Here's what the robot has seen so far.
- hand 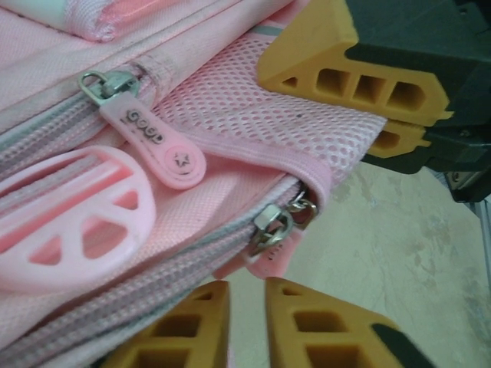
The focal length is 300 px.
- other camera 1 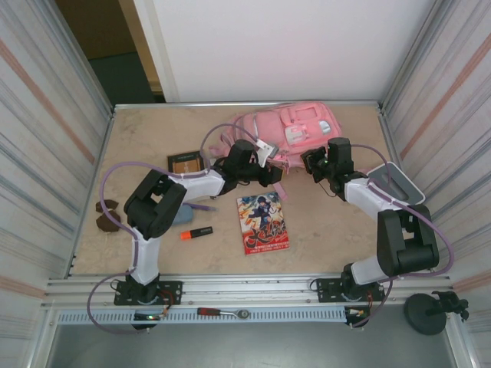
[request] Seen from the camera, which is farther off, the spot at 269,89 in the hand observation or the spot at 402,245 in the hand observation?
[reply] spot at 402,245 in the hand observation
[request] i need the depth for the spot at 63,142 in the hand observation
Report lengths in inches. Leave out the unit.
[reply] 2.8
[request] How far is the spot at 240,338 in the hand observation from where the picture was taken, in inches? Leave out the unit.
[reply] 7.6
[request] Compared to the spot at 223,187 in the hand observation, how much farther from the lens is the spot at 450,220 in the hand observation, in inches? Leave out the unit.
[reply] 14.0
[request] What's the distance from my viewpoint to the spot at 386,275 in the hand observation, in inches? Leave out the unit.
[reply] 11.5
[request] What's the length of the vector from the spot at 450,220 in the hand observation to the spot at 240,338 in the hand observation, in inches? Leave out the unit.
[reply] 15.0
